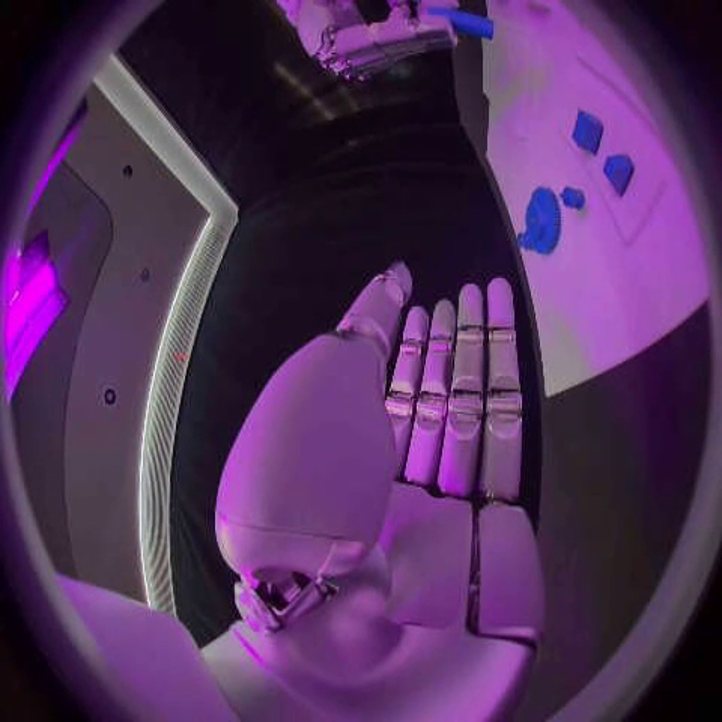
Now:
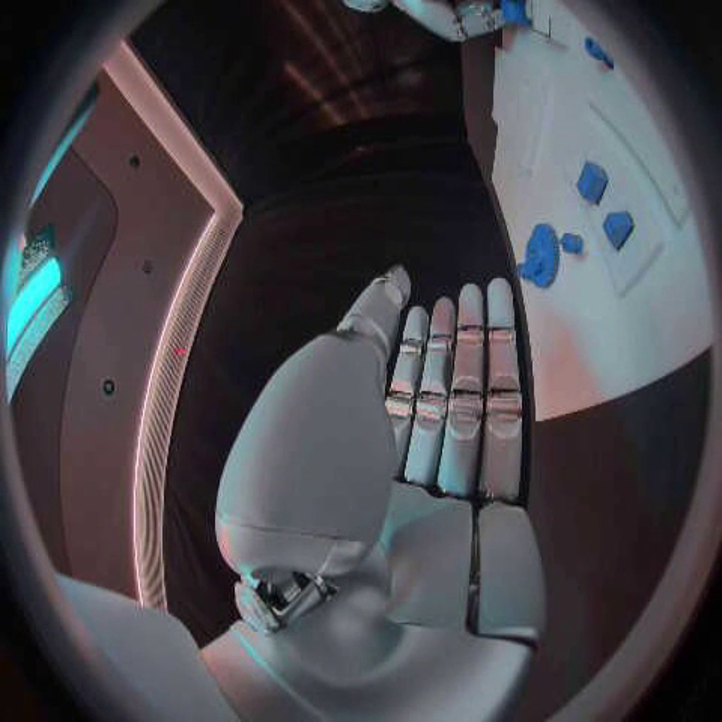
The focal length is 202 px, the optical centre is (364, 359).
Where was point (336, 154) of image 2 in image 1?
[329, 149]
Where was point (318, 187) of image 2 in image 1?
[312, 183]
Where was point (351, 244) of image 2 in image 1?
[347, 236]
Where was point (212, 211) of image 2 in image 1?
[207, 214]
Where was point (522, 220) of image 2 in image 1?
[520, 189]
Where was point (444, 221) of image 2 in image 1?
[440, 207]
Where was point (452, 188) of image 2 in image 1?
[447, 174]
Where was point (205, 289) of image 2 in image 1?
[203, 293]
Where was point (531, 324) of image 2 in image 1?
[535, 295]
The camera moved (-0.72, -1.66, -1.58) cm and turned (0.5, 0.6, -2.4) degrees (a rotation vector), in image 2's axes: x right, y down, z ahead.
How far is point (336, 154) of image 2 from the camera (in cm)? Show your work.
Same point in image 1: (329, 149)
Lens distortion: too large to triangulate
Depth by eye ≈ 94.7 cm
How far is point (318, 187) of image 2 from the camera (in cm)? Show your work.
Same point in image 1: (312, 183)
Lens distortion: too large to triangulate
Depth by eye ≈ 98.1 cm
